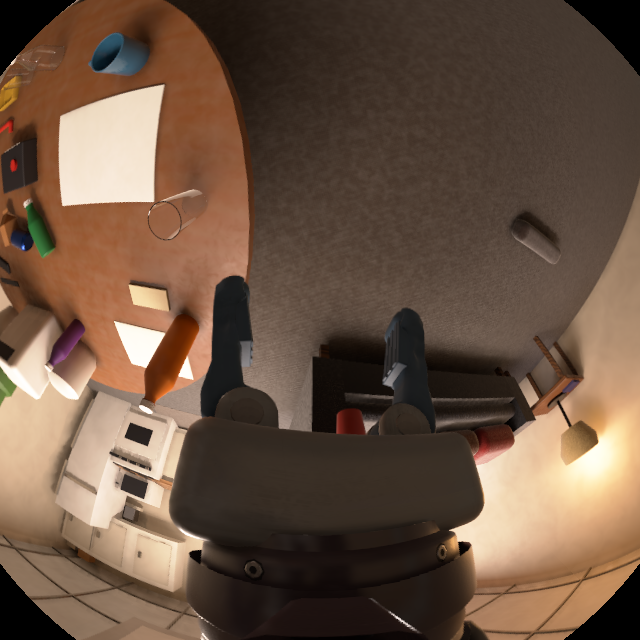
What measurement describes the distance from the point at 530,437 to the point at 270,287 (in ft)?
10.885

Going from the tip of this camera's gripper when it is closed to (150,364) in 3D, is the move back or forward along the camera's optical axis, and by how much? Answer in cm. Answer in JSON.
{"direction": "forward", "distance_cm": 32.1}

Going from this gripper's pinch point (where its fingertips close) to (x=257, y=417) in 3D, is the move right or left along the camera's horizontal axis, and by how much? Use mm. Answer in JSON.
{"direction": "left", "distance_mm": 18}

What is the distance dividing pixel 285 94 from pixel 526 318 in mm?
2412

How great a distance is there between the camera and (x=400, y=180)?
1.031 m

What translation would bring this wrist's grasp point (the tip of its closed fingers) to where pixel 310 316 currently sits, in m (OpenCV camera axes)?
(-0.063, -0.017, 1.457)

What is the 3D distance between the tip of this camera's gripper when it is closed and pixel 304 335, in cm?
157.2

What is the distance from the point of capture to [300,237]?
123.7cm

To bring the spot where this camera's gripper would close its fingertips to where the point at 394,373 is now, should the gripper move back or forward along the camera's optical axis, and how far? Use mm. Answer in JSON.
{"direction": "back", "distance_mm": 26}

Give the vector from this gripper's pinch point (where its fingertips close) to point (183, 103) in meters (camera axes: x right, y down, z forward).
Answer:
(-0.257, -0.399, 0.148)

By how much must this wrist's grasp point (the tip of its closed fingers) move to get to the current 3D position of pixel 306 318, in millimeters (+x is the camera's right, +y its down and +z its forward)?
(-90, -4, 1467)

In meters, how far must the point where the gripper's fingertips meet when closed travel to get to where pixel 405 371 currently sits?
0.052

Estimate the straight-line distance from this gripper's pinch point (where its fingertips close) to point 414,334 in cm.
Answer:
4.8

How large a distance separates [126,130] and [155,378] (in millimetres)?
542

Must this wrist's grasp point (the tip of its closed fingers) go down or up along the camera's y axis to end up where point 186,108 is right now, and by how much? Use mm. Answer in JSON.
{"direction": "up", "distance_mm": 389}

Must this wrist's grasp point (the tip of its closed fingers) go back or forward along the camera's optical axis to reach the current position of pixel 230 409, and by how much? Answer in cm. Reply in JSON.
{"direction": "back", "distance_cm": 6.2}

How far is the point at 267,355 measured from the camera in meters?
1.816

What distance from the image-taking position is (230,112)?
0.985 ft

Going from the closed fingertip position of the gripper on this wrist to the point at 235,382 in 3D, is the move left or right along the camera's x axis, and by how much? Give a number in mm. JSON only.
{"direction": "left", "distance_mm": 27}

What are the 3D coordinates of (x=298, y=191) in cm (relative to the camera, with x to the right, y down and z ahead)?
(-10.6, -63.3, 107.7)
